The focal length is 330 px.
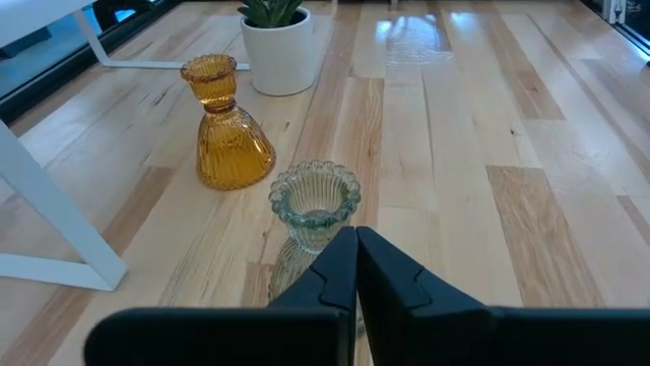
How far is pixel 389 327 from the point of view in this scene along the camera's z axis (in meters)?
0.070

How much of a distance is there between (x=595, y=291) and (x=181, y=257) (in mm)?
272

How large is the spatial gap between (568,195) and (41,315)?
38.2cm

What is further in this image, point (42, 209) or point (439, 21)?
point (439, 21)

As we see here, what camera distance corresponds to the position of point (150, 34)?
0.548 meters

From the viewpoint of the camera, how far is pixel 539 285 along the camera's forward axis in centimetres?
20.7

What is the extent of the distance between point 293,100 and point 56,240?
0.253 meters

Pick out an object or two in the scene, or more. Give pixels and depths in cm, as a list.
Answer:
- amber holder (225,143): 26.7 cm

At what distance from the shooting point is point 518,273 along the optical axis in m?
0.212

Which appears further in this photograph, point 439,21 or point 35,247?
point 439,21

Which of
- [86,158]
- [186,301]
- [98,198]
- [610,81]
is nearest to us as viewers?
[186,301]

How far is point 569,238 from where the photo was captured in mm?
230

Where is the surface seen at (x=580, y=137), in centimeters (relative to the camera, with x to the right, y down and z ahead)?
(24.0, -4.7, 30.8)

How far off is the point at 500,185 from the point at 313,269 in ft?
0.800

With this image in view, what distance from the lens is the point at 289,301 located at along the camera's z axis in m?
0.061

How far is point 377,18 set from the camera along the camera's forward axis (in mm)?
557

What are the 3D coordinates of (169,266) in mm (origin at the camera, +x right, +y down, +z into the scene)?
(-110, 55, 227)

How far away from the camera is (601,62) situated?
41.1cm
